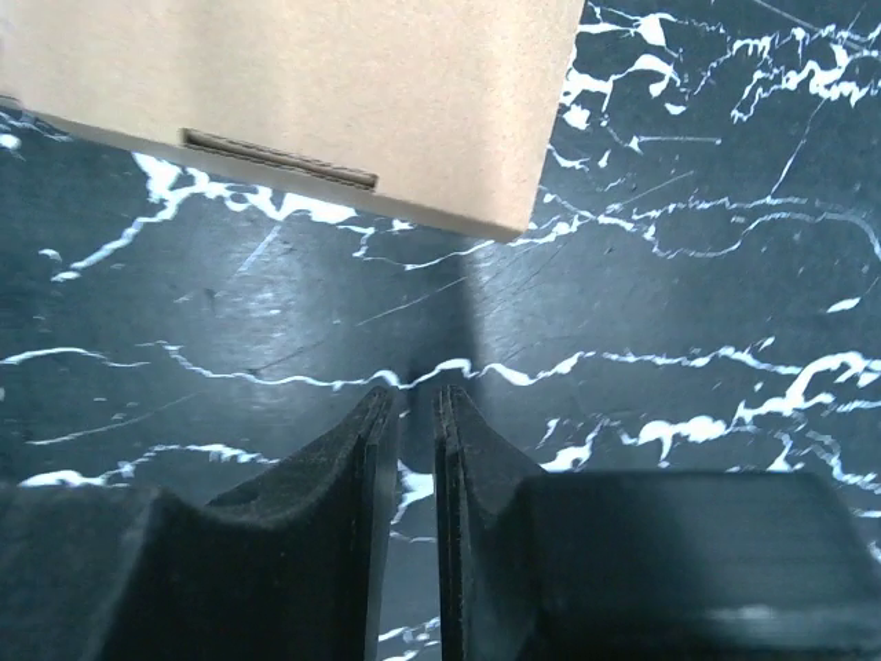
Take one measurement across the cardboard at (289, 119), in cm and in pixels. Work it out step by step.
True size: about 13.0 cm
Endpoints: (44, 119), (554, 119)
Apparent size = 554 - 44 = 510 px
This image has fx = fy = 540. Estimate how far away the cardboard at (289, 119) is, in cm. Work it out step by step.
Distance = focal length * true size / apparent size = 540 * 13.0 / 510 = 13.8 cm
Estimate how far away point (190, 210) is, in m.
0.167
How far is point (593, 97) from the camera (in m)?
0.165
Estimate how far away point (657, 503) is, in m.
0.033
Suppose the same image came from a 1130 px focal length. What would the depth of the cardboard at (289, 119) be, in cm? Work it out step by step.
Distance = focal length * true size / apparent size = 1130 * 13.0 / 510 = 28.8 cm
